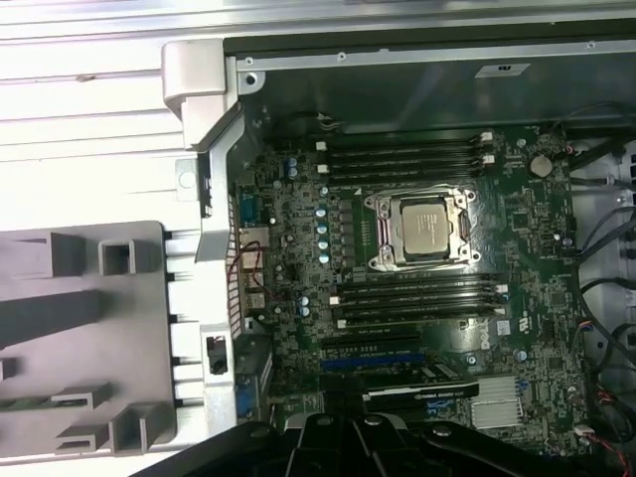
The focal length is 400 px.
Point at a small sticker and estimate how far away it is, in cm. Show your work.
Pixel: (491, 70)
Edges: (478, 71), (524, 69)
Size in the image = √((524 − 478)² + (71 − 69)²) = 46 px
Actual size ≈ 2.8 cm
Depth = focal length × actual size / size in the image = 400 × 2.8 / 46 = 24.3 cm
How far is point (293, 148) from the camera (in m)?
0.360
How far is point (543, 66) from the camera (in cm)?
23.2
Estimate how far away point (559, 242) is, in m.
0.361
